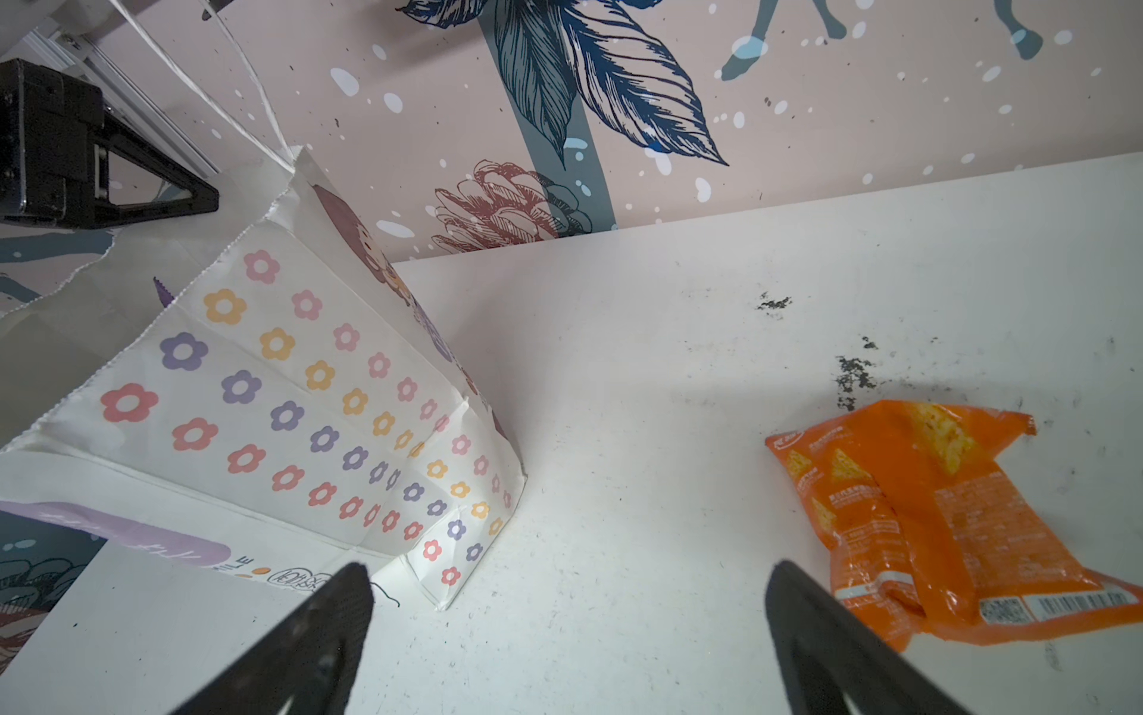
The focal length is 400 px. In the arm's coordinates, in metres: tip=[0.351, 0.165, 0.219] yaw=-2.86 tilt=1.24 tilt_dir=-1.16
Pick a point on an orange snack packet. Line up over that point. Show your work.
Orange snack packet: at (950, 562)
Spot straight below the gripper: (685, 681)
Offset right in the image ≈ 0.137 m
Offset up in the image ≈ 0.032 m
Image right, in the arm's axes = (cos(yaw), sin(yaw)) = (cos(-2.86), sin(-2.86)) = (-0.961, -0.278)
Image up, in the arm's axes = (-sin(yaw), cos(yaw)) = (0.278, -0.961)
Move = offset right × image right + offset up × image up = 0.137 × (-0.961, -0.278) + 0.032 × (0.278, -0.961) = (-0.123, -0.069) m
New position = tip + move = (0.351, 0.165) + (-0.123, -0.069) = (0.228, 0.096) m
Length of the move = √((-0.123)² + (-0.069)²) = 0.141 m
Lined up before moving (within 0.02 m)? 0.141 ≥ 0.02, so no
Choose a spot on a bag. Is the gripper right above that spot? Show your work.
Bag: at (280, 438)
Spot straight below the gripper: (685, 681)
Offset right in the image ≈ -0.142 m
Offset up in the image ≈ 0.072 m
Image right, in the arm's axes = (cos(yaw), sin(yaw)) = (cos(-2.86), sin(-2.86)) = (-0.961, -0.278)
Image up, in the arm's axes = (-sin(yaw), cos(yaw)) = (0.278, -0.961)
Move = offset right × image right + offset up × image up = -0.142 × (-0.961, -0.278) + 0.072 × (0.278, -0.961) = (0.156, -0.030) m
New position = tip + move = (0.351, 0.165) + (0.156, -0.030) = (0.507, 0.135) m
Length of the move = √(0.156² + (-0.030)²) = 0.159 m
Lined up (within 0.02 m)? 0.159 ≥ 0.02, so no
